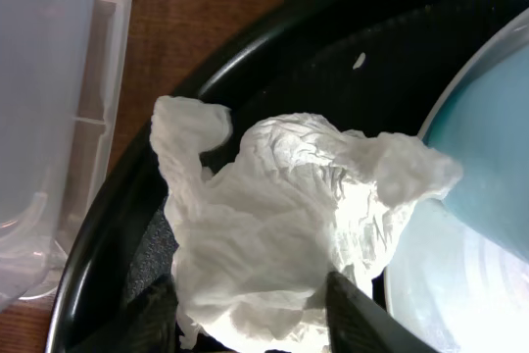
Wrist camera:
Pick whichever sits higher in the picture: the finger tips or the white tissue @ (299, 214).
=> the white tissue @ (299, 214)
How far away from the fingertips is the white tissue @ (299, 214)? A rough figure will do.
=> 0.03 m
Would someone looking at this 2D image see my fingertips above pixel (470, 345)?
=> yes
